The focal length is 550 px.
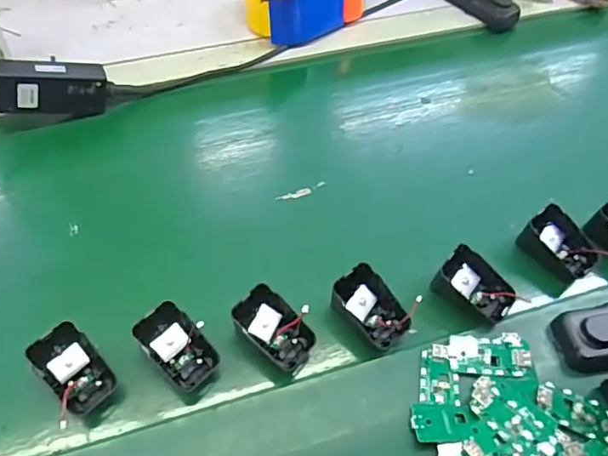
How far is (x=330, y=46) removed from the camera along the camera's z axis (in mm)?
722

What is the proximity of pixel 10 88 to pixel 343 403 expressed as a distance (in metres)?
0.460

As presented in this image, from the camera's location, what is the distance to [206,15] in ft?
2.468

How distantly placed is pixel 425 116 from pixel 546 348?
0.298 m

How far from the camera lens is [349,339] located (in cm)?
48.8

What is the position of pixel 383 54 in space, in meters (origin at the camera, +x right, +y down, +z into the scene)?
(0.112, -0.249, 0.798)

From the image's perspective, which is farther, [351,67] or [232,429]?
[351,67]

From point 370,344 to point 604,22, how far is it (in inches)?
26.27

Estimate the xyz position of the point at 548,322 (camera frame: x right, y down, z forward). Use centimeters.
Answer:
(21.6, 8.4, 50.3)

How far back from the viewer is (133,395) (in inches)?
17.60

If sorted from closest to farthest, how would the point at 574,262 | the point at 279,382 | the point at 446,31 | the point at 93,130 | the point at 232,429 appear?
the point at 232,429 < the point at 279,382 < the point at 574,262 < the point at 93,130 < the point at 446,31

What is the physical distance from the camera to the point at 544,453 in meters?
0.410

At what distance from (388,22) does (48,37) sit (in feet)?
1.501

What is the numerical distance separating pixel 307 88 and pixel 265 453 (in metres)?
0.522

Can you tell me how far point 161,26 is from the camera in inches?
29.03

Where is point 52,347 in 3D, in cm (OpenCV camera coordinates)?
(-19.9, 9.4, 41.9)

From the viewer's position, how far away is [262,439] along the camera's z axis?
1.363 ft

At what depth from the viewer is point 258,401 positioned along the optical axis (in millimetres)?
429

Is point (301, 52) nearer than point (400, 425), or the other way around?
point (400, 425)

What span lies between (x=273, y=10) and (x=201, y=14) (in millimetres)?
130

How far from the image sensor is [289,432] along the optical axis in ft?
1.370

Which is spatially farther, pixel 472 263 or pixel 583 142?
pixel 583 142

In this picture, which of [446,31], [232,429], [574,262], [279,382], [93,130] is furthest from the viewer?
[446,31]
